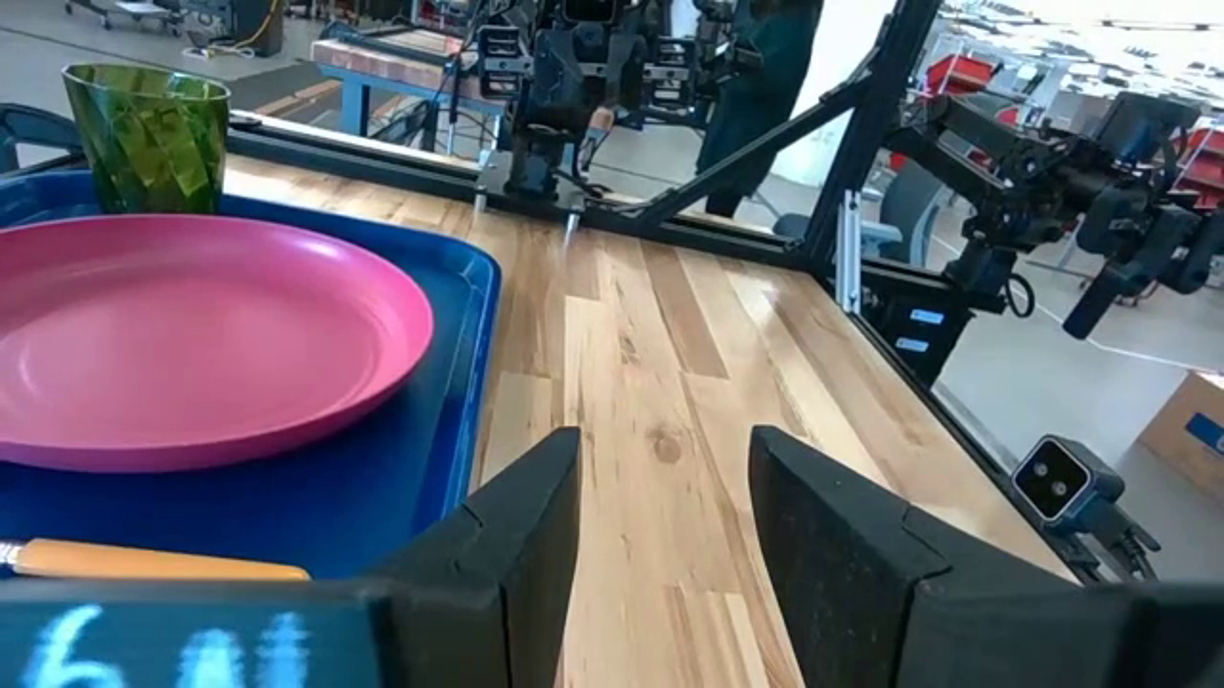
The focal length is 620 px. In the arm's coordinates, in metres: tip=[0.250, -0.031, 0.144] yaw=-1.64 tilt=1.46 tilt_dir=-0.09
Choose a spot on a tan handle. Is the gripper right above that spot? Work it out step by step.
Tan handle: at (52, 557)
Where the gripper would land: below the picture
Error right in the picture ≈ -0.187 m
Error up in the picture ≈ 0.074 m
Picture right, in the arm's axes = (cos(yaw), sin(yaw)) = (cos(-1.64), sin(-1.64)) = (-0.069, -0.998)
Picture up, in the arm's axes = (-sin(yaw), cos(yaw)) = (0.998, -0.069)
Move = error right × picture right + error up × picture up = -0.187 × (-0.069, -0.998) + 0.074 × (0.998, -0.069) = (0.087, 0.182) m
New position = tip + move = (0.250, -0.031) + (0.087, 0.182) = (0.337, 0.151) m
Distance to move = √(0.087² + 0.182²) = 0.202 m
Lined up (within 0.02 m)? 0.202 ≥ 0.02, so no
